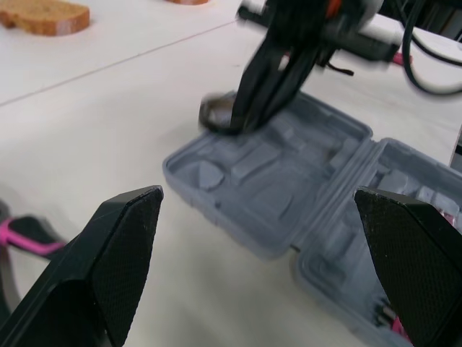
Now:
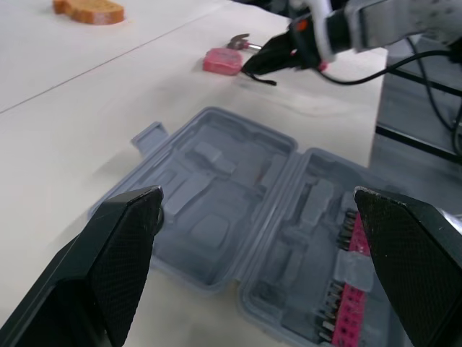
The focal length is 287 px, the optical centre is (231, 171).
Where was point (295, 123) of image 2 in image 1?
[371, 114]
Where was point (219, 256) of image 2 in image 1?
[280, 224]
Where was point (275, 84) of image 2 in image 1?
[352, 74]
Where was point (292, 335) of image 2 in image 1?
[350, 310]
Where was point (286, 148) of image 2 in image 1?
[360, 134]
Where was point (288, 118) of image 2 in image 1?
[364, 107]
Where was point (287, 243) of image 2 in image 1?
[350, 227]
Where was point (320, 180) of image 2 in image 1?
[393, 170]
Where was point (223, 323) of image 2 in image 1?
[277, 287]
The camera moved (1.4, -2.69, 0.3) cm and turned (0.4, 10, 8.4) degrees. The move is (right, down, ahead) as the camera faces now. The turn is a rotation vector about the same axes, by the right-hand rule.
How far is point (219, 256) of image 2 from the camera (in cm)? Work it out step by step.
In image 1: (280, 224)
Lens distortion: small
With the camera's turn undone = (280, 224) rotated by (-0.4, -10, -8.4) degrees = (237, 221)
Disparity in y = 221 − 256 = -35 px
Pixels from centre = 221 − 171 = 50 px
Depth = (focal length × move down − pixels from centre × move ahead) / disparity = (287 × (-2.69) − 50 × 0.3) / (-35) = (-772.03 − 15) / (-35) = -787.03 / (-35) = 22.5 cm
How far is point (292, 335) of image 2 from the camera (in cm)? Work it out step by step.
In image 1: (350, 310)
Lens distortion: small
With the camera's turn undone = (350, 310) rotated by (-0.4, -10, -8.4) degrees = (313, 290)
Disparity in y = 290 − 335 = -45 px
Pixels from centre = 290 − 171 = 119 px
Depth = (focal length × move down − pixels from centre × move ahead) / disparity = (287 × (-2.69) − 119 × 0.3) / (-45) = (-772.03 − 35.7) / (-45) = -807.73 / (-45) = 17.9 cm
